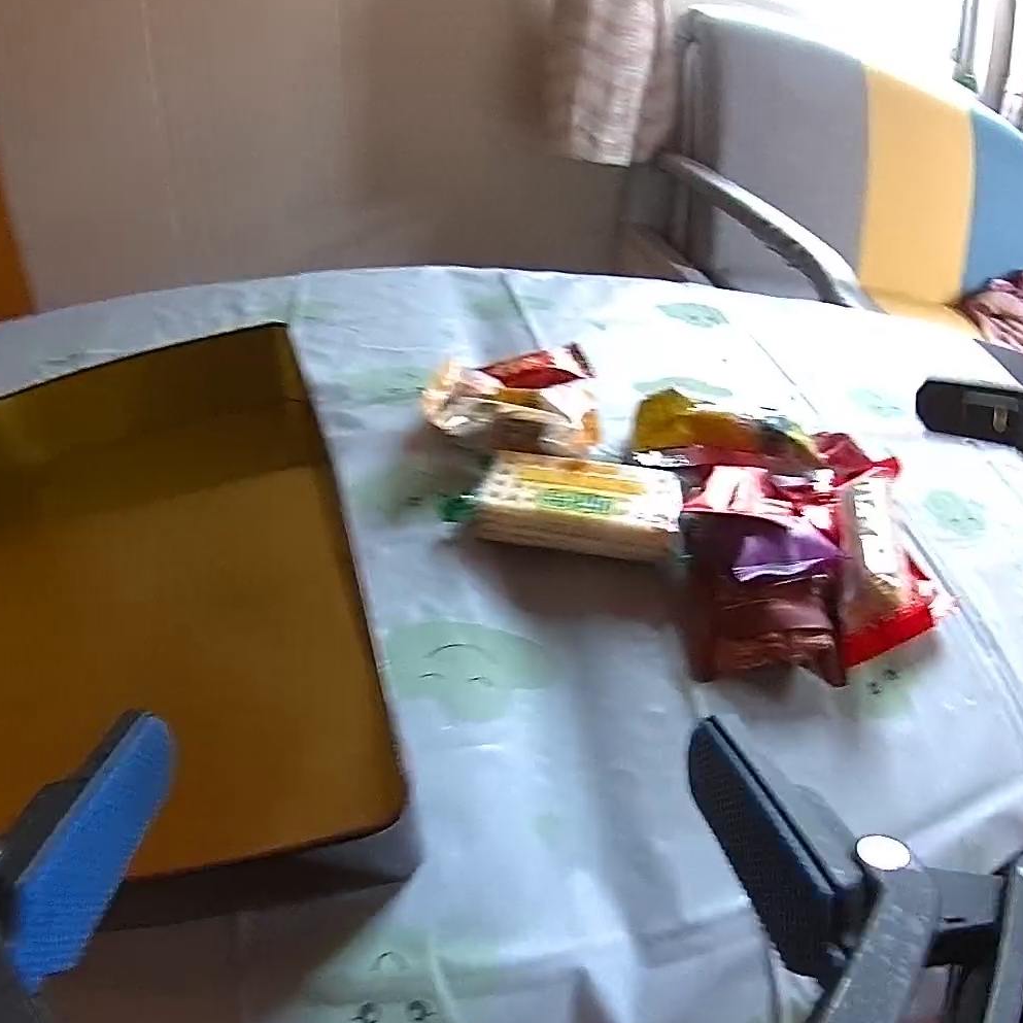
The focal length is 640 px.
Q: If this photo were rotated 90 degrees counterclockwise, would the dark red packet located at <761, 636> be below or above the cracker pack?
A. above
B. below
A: A.
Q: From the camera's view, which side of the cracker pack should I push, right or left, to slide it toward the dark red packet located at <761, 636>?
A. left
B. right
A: A.
